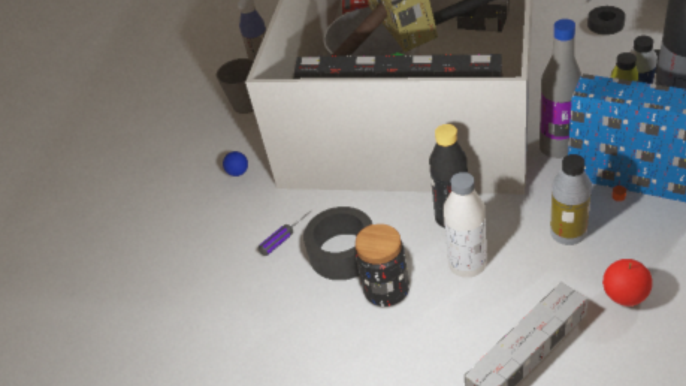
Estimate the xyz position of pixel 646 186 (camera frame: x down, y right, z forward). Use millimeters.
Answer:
(-10, 452, 1200)

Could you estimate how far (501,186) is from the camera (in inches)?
49.09

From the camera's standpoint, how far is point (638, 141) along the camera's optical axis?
1149 millimetres

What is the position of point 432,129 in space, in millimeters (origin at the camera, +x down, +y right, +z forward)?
(-93, 132, 1189)

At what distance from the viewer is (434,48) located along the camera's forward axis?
154.4 centimetres

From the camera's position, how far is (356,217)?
3.955ft

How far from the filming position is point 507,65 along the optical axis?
4.842 ft

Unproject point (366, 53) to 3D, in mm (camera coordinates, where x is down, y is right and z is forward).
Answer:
(-267, 46, 1560)

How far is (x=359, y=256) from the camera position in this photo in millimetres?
1083

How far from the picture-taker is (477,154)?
1.209 m

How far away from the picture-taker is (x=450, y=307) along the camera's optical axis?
1.122m

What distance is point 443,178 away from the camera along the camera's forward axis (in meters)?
1.149
